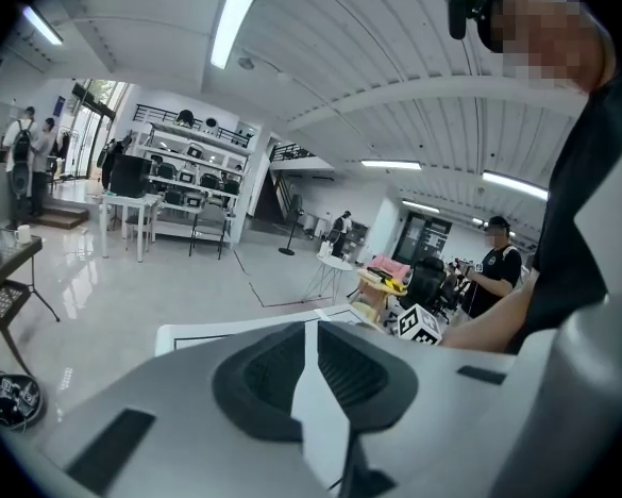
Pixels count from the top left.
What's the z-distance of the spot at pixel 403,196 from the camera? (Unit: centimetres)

Around 462.7 centimetres

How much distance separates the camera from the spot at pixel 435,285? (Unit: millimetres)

Around 2038 millimetres

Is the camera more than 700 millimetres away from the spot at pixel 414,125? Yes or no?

Yes

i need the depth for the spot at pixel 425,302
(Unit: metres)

Around 2.096 metres

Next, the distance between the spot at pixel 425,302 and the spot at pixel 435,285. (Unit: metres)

Around 0.297 metres

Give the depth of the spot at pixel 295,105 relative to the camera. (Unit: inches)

Around 90.2 inches

